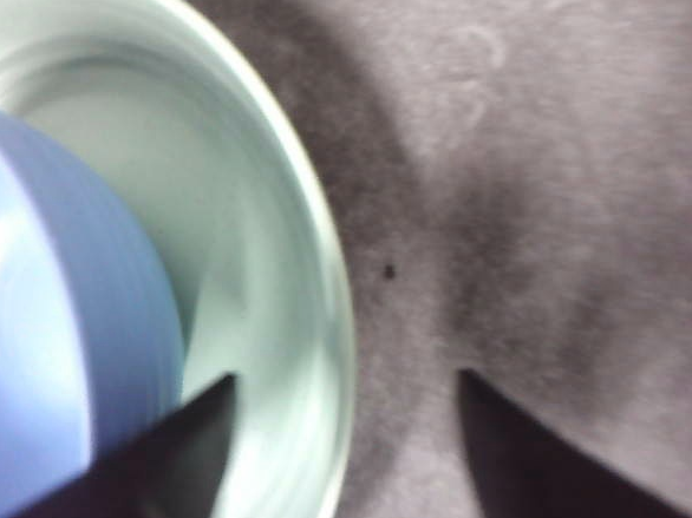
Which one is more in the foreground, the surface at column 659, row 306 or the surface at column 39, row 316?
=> the surface at column 659, row 306
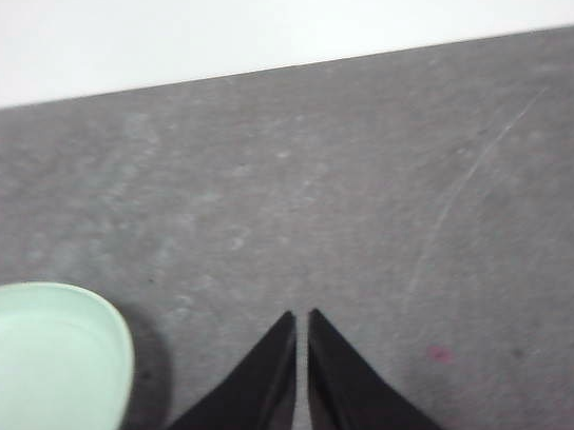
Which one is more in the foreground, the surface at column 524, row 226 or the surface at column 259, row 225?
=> the surface at column 524, row 226
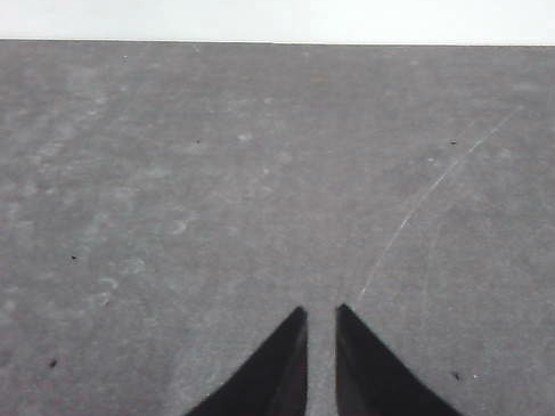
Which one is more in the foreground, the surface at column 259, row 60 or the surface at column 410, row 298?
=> the surface at column 410, row 298
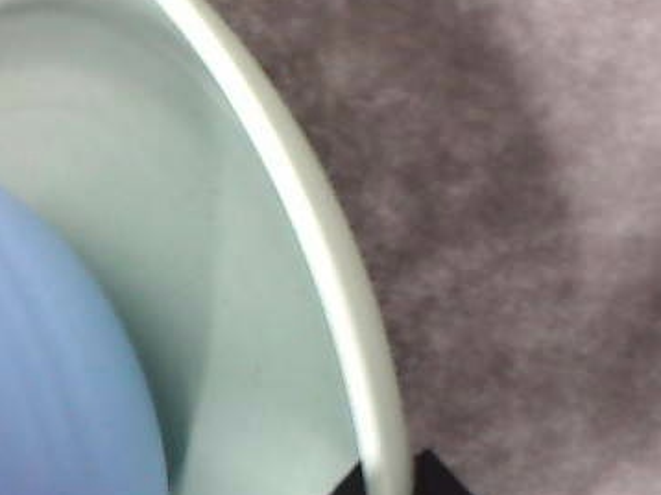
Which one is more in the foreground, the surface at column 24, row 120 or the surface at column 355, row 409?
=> the surface at column 355, row 409
